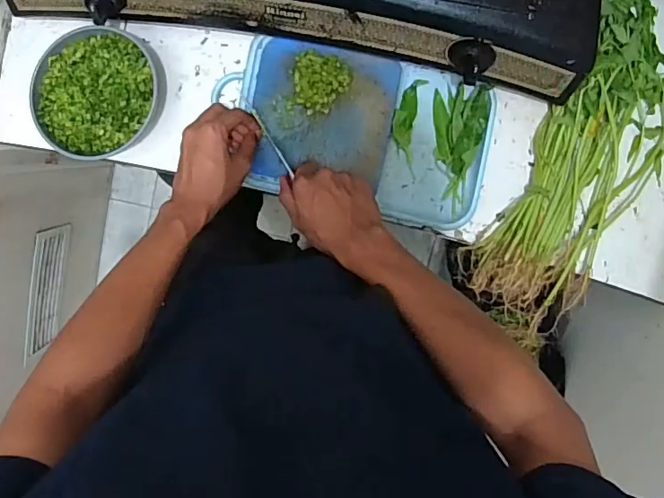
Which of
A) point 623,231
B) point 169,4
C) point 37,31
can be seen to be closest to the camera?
point 169,4

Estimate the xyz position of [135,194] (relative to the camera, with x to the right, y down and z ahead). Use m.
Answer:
(-0.589, -0.172, 1.593)

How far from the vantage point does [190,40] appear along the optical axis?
65.1 cm

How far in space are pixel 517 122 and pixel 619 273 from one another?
26.8 centimetres

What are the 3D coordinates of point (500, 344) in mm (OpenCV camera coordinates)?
(136, 73, 424)

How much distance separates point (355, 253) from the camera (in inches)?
21.75

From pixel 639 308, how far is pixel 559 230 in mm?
332

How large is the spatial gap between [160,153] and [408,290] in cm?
37.4

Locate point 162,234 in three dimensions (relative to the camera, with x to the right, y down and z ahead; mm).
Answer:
(-161, -15, 511)

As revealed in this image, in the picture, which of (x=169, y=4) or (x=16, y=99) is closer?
(x=169, y=4)

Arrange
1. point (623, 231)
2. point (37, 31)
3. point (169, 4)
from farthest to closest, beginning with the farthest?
point (623, 231) > point (37, 31) > point (169, 4)

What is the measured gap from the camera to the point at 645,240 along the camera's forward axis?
2.414ft

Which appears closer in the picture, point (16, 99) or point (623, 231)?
point (16, 99)

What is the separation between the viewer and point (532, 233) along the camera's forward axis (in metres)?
0.692

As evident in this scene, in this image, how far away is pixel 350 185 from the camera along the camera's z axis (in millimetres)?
606

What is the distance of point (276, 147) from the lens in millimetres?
651

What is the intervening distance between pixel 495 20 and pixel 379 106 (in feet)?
0.586

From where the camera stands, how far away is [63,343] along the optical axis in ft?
1.284

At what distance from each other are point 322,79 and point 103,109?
261 millimetres

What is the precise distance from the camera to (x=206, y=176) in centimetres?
56.1

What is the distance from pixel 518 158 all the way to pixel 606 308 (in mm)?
464

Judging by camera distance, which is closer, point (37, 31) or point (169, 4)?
point (169, 4)

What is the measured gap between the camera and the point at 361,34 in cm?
59.7
